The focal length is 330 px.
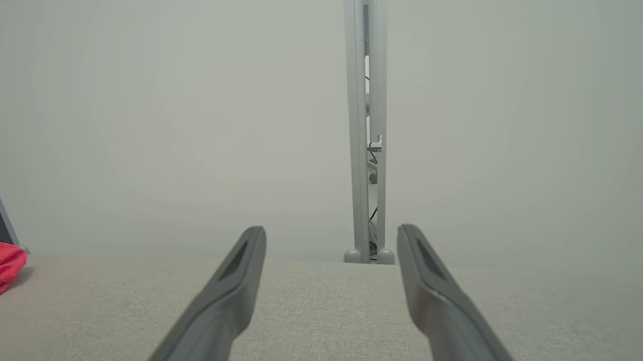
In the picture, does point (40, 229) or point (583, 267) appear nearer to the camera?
point (583, 267)

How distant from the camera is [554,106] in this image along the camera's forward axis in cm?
58.5

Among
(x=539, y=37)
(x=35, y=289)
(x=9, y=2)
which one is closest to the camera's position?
(x=35, y=289)

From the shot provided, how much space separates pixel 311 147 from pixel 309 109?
76 millimetres

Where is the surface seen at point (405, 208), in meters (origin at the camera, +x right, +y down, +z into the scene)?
(0.182, 0.061, 0.704)

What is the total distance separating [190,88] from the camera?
707 mm

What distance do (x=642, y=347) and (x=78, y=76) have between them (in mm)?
1028

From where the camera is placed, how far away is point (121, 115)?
75.2cm

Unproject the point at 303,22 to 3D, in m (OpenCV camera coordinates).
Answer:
(-0.033, -0.295, 0.635)

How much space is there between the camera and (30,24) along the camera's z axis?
726 mm

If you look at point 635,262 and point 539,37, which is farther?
point 635,262

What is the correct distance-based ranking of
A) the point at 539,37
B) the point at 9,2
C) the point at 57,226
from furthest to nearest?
the point at 57,226
the point at 9,2
the point at 539,37

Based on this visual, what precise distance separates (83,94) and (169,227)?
354mm

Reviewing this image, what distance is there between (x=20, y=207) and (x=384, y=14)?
1038 millimetres

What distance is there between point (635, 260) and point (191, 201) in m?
0.97

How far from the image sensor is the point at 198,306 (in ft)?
0.24

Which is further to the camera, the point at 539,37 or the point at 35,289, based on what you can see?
the point at 539,37

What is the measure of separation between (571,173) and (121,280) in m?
0.78

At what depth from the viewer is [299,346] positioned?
0.29m

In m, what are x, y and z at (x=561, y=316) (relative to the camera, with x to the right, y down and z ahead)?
(0.249, 0.140, 0.320)

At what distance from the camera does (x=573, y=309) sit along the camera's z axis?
0.33 m

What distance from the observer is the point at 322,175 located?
0.71 metres

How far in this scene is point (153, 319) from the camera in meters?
0.35
